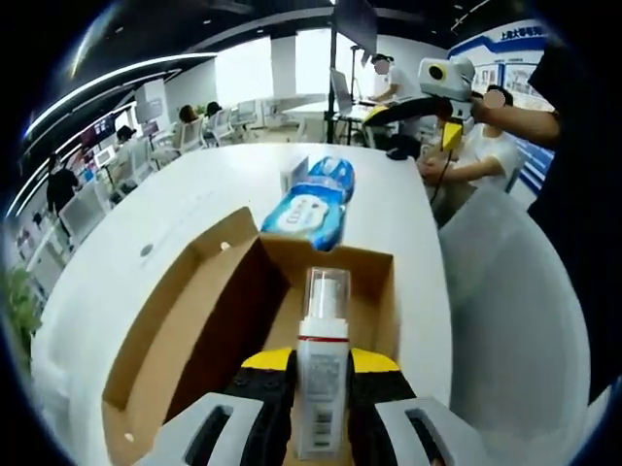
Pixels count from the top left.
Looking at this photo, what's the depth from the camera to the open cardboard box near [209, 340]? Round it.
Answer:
16 cm.
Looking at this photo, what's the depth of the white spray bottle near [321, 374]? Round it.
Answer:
9 cm.
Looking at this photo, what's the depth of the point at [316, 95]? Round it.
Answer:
336 cm.
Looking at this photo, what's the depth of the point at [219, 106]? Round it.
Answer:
239 cm.
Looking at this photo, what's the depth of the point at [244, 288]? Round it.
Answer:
21 cm.
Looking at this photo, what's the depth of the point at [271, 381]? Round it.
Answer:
7 cm.
